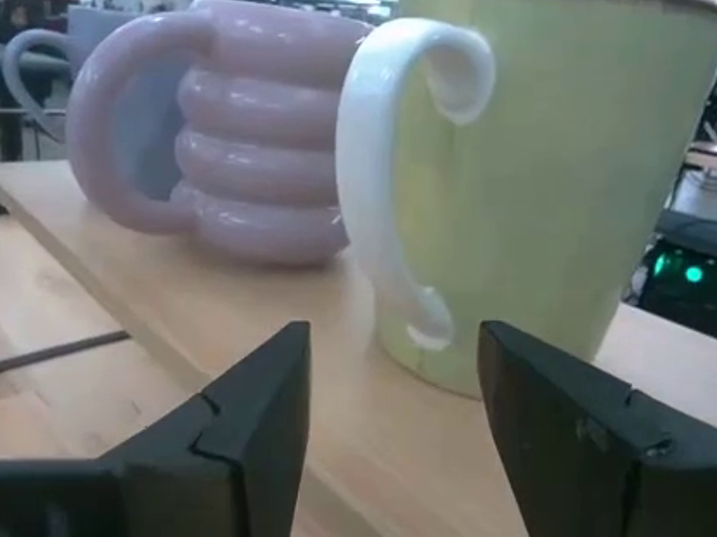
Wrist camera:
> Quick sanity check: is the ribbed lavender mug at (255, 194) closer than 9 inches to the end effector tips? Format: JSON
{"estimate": true}
